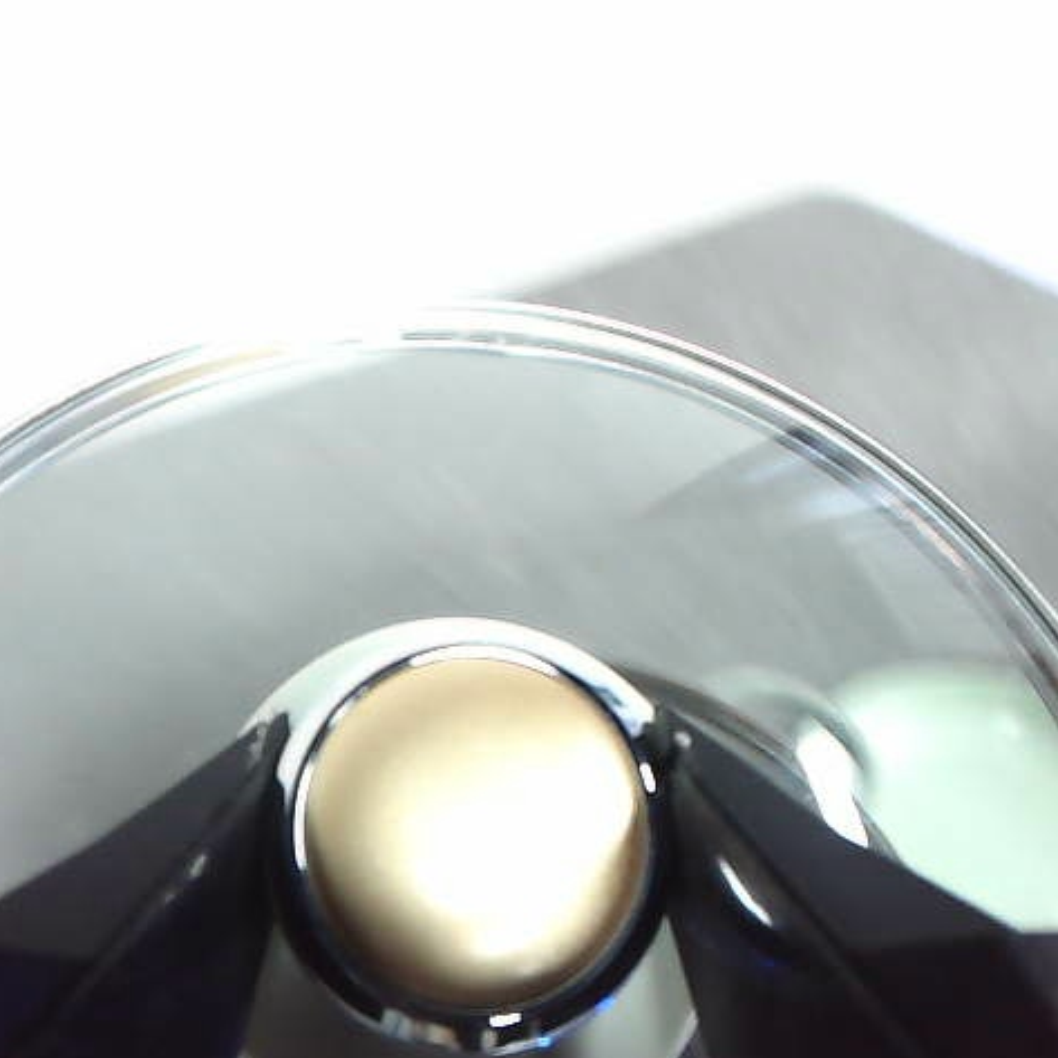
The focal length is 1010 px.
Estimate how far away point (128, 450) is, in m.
0.73
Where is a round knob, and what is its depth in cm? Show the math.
Location: (479, 826)
Edges: (477, 658), (477, 1007)
Span in the image = 1007 - 658 = 349 px
True span ≈ 3.6 cm
Depth = focal length · true span / span in the image = 1010 · 3.6 / 349 = 10.4 cm
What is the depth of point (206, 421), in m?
0.76
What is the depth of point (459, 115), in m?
0.75
